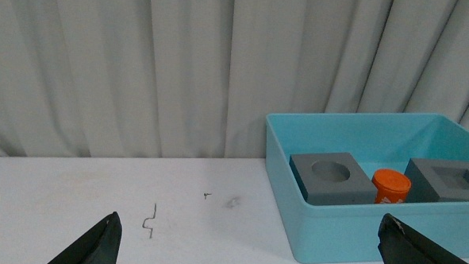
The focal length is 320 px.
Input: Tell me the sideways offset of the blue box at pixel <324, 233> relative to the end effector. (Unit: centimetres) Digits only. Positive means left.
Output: -11.6
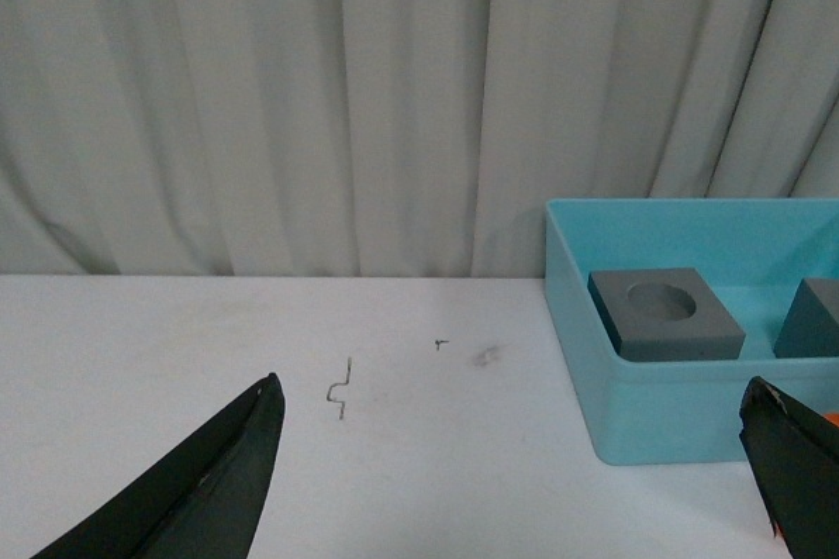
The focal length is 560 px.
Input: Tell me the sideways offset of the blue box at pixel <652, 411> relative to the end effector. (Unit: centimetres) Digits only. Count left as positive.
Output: -12.1
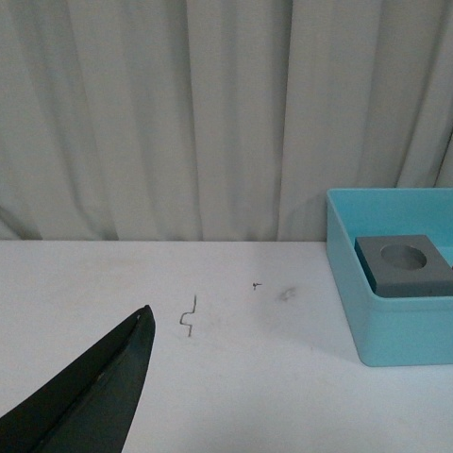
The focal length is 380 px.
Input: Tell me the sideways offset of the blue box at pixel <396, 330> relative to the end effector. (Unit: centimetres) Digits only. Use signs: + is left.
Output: -11.6
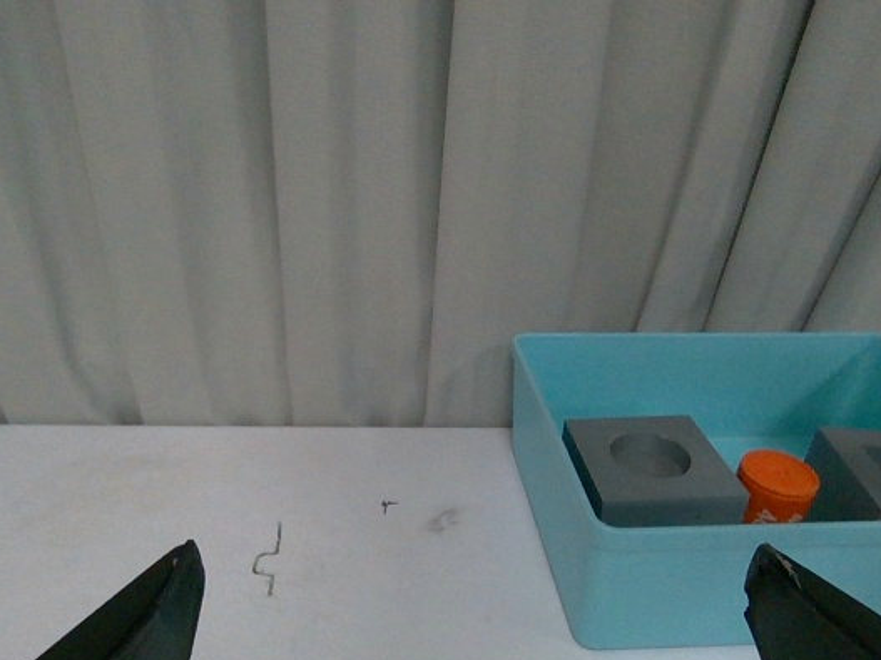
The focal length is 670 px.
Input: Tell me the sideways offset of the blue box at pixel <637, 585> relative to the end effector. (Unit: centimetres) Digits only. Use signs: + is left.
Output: -11.9
